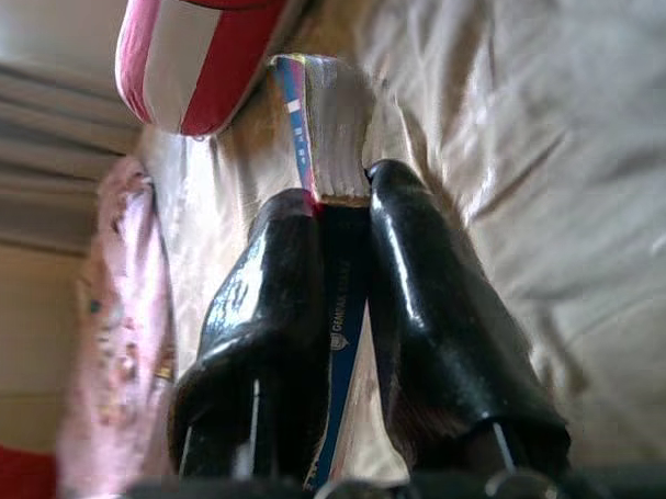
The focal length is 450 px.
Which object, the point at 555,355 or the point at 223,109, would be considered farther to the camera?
the point at 223,109

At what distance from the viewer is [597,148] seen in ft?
0.746

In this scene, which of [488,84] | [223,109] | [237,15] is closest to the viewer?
[488,84]

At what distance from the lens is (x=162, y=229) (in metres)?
1.019

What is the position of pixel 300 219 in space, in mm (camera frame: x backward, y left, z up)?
(-71, 5, 5)

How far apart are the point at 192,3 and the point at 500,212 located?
17.43 inches

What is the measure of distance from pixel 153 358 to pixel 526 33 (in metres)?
0.718

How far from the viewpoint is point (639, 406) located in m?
0.190

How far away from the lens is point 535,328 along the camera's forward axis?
9.31 inches

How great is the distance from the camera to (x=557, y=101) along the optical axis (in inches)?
10.05

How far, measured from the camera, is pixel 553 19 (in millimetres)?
274

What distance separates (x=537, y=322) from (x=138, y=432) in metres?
0.709

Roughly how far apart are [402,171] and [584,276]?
17.8 cm

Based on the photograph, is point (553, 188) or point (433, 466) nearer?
point (433, 466)

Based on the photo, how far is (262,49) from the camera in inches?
21.66

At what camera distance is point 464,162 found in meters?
0.304

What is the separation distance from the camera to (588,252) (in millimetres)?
220

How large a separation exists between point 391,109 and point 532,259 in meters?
0.208

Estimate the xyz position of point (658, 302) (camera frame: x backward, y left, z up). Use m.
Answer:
(-0.190, -0.142, -0.023)

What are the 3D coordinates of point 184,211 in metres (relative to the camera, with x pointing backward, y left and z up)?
(-0.896, 0.304, 0.078)

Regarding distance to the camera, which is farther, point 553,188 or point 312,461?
point 553,188

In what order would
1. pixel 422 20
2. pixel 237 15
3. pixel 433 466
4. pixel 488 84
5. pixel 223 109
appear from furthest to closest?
pixel 223 109 → pixel 237 15 → pixel 422 20 → pixel 488 84 → pixel 433 466

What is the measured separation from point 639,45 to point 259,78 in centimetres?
46.9
